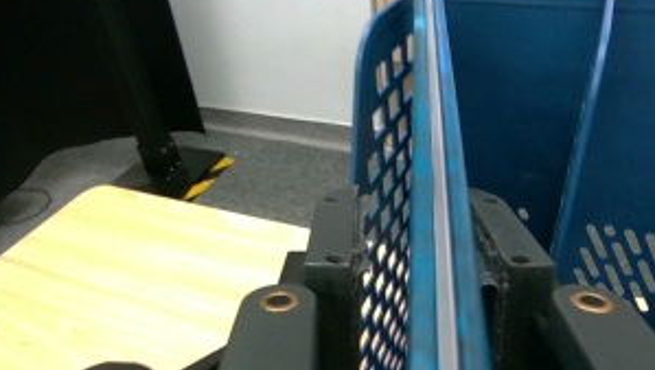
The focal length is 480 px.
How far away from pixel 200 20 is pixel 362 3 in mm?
611

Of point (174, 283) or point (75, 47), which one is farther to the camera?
point (75, 47)

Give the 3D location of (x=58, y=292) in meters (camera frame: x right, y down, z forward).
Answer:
(-0.263, 0.106, 0.481)

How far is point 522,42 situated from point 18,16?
1.579m

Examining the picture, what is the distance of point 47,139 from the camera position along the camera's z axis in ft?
5.326

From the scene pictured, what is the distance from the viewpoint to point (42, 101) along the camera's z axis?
156.5 cm

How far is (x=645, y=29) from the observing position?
200 millimetres

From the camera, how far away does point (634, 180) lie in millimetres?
240

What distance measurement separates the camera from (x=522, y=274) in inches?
2.79

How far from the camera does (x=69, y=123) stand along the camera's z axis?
1.660 m

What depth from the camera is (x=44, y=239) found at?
1.806ft

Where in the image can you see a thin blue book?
[434,206]

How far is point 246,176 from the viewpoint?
1.653 metres

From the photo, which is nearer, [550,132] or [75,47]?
[550,132]

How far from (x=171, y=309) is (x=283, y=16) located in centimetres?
127.2

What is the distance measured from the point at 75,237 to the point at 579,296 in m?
0.575

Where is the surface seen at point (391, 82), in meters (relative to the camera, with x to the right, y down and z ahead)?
(0.029, -0.046, 0.211)
